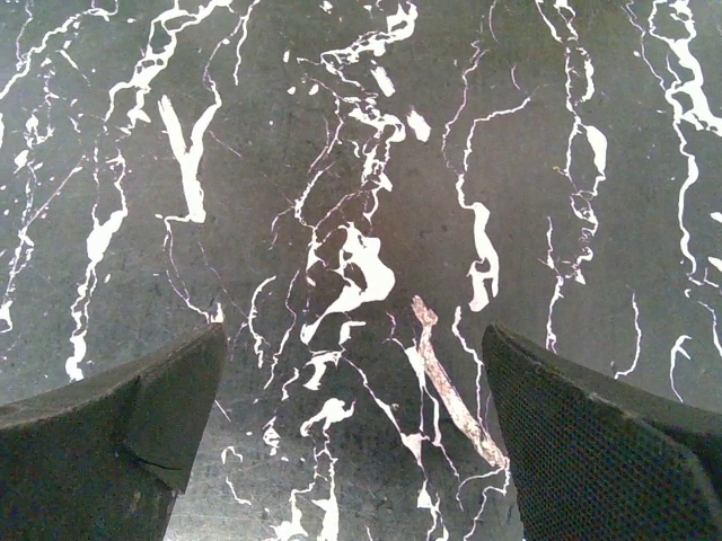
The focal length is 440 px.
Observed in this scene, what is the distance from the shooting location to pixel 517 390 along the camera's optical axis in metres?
0.118

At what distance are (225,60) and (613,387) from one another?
24.5cm

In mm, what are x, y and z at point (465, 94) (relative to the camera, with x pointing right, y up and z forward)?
(54, 94, 229)

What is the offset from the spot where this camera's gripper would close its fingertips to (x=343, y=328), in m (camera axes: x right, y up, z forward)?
(-0.005, -0.003, 0.041)

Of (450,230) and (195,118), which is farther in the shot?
(195,118)

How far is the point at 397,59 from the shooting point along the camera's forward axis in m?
0.239

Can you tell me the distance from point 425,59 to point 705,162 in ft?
0.486

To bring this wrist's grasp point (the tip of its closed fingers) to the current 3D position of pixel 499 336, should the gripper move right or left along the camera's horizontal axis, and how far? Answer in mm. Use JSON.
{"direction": "right", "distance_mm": 44}

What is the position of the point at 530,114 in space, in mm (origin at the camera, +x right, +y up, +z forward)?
(86, 82, 224)

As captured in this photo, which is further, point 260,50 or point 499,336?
point 260,50

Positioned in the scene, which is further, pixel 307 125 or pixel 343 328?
pixel 307 125

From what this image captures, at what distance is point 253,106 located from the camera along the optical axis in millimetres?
231

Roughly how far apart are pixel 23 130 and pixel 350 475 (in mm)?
241

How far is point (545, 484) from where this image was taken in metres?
0.101

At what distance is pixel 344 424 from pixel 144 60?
224 millimetres

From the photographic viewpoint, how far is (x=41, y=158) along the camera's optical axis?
225 millimetres

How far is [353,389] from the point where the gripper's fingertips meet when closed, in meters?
0.042

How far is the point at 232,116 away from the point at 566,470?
21.6cm

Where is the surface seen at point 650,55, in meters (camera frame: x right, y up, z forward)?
(0.154, 0.118, 0.234)

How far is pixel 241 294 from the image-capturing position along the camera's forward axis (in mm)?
197

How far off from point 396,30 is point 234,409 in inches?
8.46

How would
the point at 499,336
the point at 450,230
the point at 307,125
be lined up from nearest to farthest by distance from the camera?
the point at 499,336
the point at 450,230
the point at 307,125

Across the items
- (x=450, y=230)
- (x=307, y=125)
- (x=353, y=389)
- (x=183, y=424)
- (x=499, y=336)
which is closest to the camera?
(x=183, y=424)

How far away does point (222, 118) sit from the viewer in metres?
0.229

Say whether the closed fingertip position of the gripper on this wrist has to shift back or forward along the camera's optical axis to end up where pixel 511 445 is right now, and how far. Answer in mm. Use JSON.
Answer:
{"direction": "back", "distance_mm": 26}

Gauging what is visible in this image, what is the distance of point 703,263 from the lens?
194 mm

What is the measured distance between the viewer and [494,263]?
0.197 m
